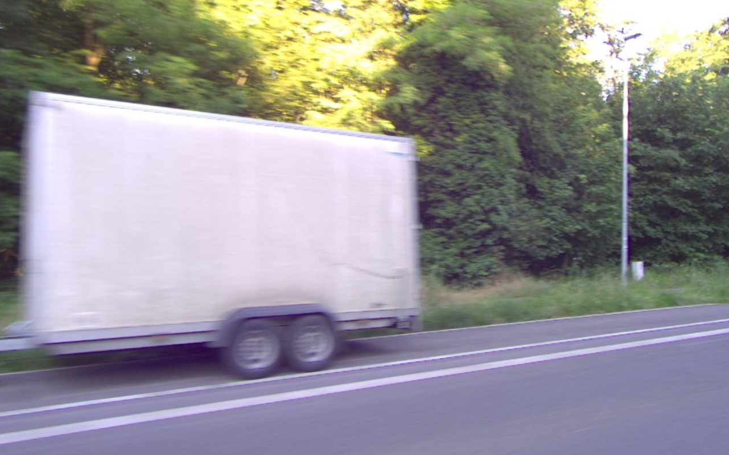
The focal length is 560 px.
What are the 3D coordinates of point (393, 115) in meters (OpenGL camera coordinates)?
(1.00, 3.79, -19.94)

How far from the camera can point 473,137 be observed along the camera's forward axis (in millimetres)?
17459

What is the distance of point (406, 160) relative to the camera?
768 centimetres

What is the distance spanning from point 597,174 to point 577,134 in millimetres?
1625

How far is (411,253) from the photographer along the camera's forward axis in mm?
7750

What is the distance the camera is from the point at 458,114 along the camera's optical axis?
1737 cm

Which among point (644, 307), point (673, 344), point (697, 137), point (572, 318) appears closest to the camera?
point (673, 344)

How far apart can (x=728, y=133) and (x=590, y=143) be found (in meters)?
4.87

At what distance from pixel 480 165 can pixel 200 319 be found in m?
12.5

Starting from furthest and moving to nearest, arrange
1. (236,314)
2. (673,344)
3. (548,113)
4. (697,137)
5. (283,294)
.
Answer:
(697,137)
(548,113)
(673,344)
(283,294)
(236,314)

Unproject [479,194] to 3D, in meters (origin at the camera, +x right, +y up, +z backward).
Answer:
(3.43, 0.96, -17.16)

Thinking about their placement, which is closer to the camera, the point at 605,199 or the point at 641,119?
the point at 605,199

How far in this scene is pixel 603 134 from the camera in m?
24.2

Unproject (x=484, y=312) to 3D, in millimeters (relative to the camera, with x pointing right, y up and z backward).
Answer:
(2272, -1564, -10930)

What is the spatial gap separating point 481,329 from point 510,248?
10412 millimetres

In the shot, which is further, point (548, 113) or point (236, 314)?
point (548, 113)

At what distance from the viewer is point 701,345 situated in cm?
801

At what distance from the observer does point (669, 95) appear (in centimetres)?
2518

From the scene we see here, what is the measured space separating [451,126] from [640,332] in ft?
32.9

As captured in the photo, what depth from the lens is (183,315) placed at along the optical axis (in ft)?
19.1

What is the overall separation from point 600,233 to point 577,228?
2.43 metres

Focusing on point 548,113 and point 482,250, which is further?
point 548,113

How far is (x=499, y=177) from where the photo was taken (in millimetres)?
17293
